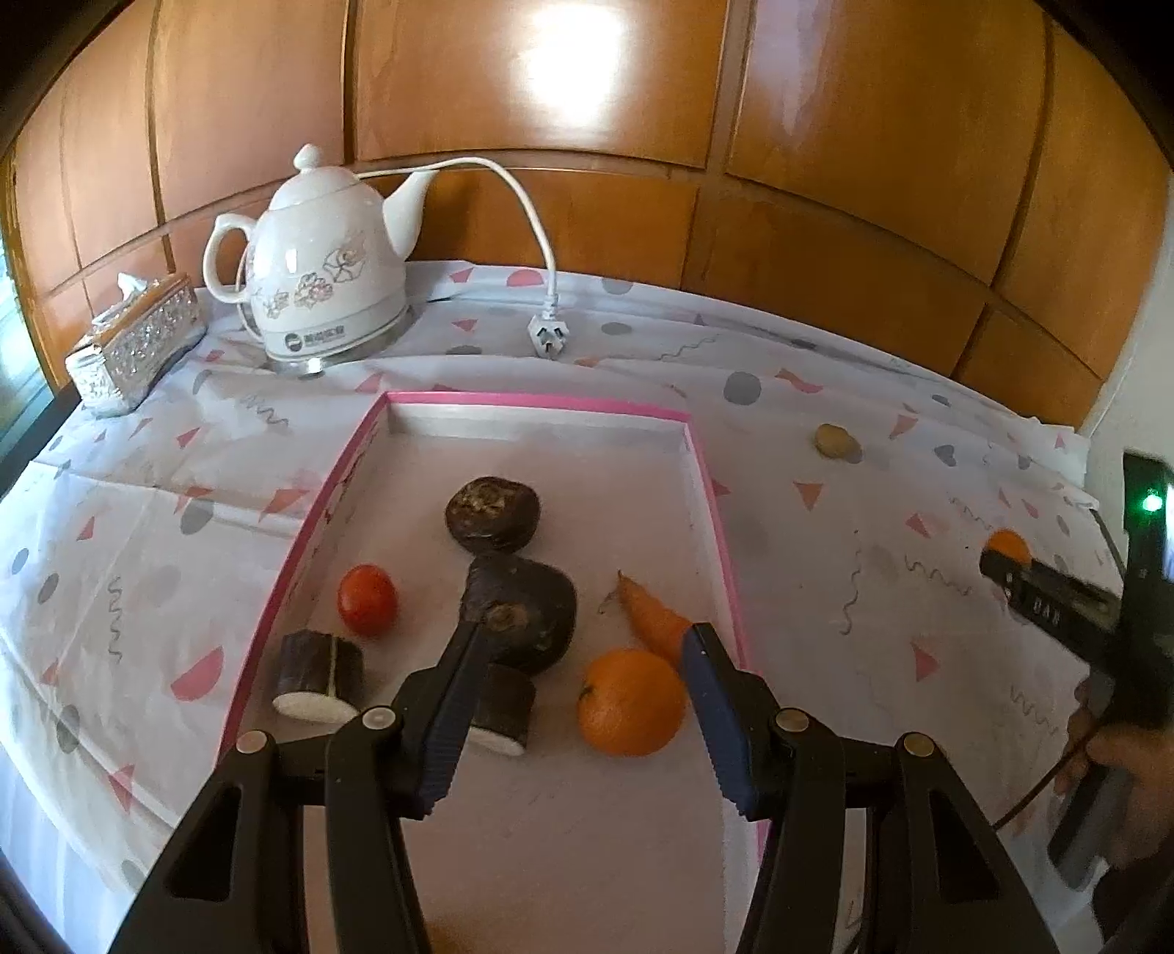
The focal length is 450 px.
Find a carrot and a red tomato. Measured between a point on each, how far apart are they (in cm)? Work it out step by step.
Carrot: at (652, 618), depth ≈ 17.9 cm
Red tomato: at (366, 599), depth ≈ 16.0 cm
Offset in the image plane ≈ 11.3 cm
Depth offset = 17.9 - 16.0 = 1.9 cm
Total distance = √(offset in the image plane² + depth offset²) = √(11.3² + 1.9²) = 11.5 cm
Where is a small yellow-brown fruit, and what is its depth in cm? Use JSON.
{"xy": [835, 442], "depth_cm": 29.6}
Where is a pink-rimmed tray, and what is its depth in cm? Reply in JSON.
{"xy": [539, 400], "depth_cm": 25.5}
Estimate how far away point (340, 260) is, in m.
0.27
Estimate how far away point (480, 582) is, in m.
0.16
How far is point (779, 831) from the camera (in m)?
0.05
